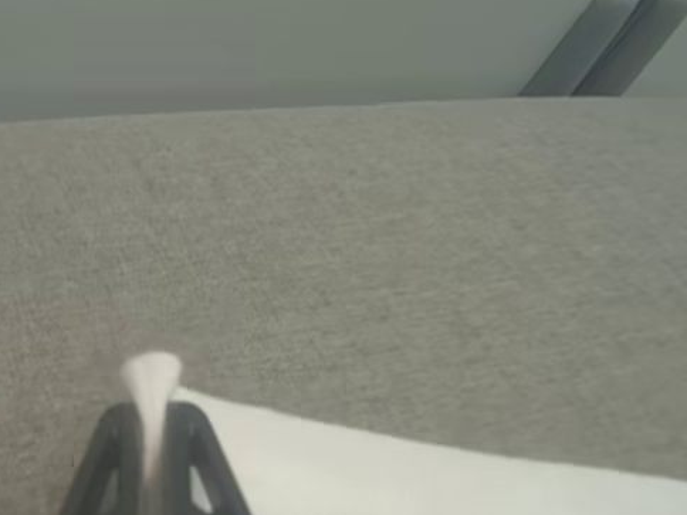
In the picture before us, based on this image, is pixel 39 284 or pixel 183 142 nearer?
pixel 39 284

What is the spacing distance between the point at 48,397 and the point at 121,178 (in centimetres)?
5.8

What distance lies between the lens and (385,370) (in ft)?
0.46

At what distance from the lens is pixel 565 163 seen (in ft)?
0.70

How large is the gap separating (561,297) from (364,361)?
0.178ft

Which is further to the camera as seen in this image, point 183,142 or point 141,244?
point 183,142

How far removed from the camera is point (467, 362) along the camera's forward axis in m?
0.15

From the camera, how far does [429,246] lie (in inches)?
6.61

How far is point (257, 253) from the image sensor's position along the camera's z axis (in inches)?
5.89

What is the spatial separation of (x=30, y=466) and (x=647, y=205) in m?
0.18

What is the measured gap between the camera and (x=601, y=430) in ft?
0.49

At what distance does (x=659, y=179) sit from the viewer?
0.23 m

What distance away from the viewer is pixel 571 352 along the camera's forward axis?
0.16 m

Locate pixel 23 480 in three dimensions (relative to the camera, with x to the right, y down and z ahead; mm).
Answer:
(-50, 35, 101)

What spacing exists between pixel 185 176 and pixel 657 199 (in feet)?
0.43

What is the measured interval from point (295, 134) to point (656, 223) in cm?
9.8

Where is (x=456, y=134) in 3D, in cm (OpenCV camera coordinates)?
(2.8, -3.2, 20.7)

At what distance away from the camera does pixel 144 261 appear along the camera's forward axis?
0.14 m

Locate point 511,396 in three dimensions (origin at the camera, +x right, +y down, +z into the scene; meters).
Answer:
(0.032, 0.028, 0.146)
